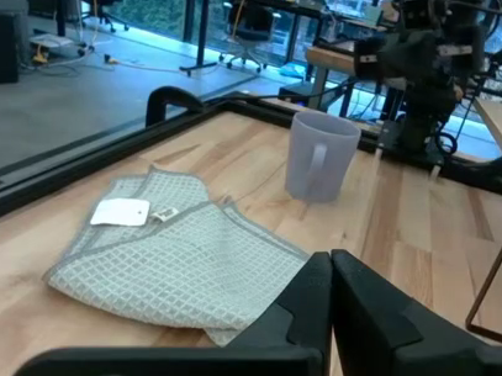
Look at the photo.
Horizontally in the image, is the mug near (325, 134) on the left or the right of the cloth near (195, 270)? -> Right
Measured from the mug, is the cloth near (195, 270) up or down in the camera frame? -> Down
If the gripper picked up the mug, would it bring it closer to the camera or farther from the camera to place it at the cloth near (195, 270)? -> Closer
Is the mug slimmer than 11 cm? -> Yes
